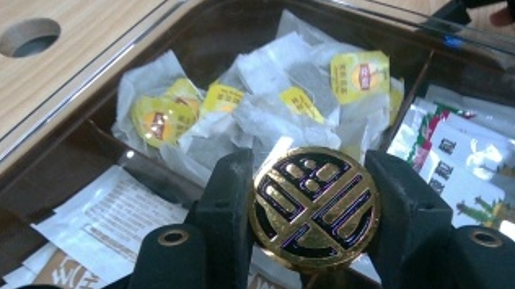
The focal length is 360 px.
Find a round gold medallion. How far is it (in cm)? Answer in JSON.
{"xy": [315, 213], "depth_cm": 9.0}
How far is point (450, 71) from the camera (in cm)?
18.5
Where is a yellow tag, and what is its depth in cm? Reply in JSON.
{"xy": [360, 74], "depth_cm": 20.0}
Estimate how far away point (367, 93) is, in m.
0.198
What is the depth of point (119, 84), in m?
0.171
